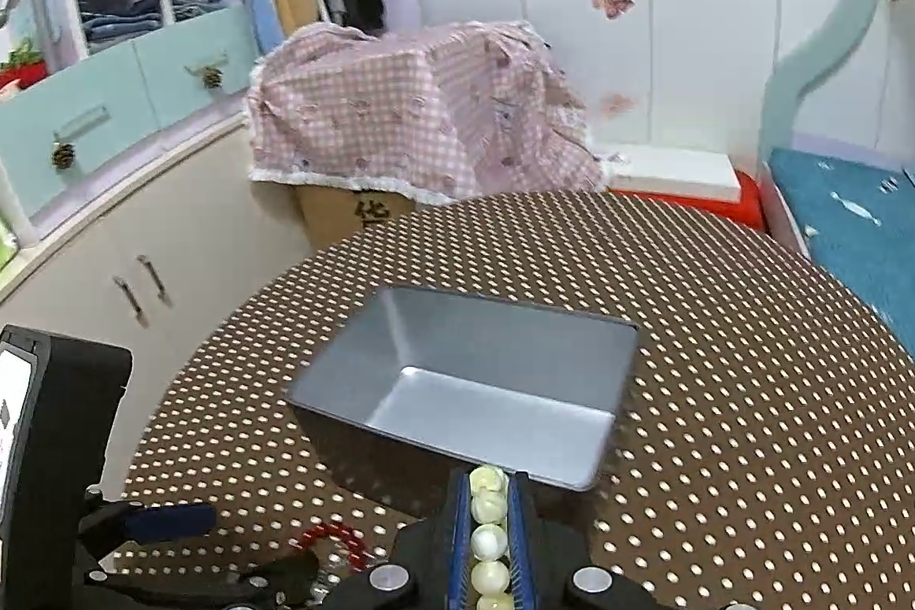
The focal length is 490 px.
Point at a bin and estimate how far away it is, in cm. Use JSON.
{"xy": [471, 389], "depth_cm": 28.8}
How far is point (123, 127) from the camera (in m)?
0.705
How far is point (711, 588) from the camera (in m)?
0.182
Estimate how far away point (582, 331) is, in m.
0.228
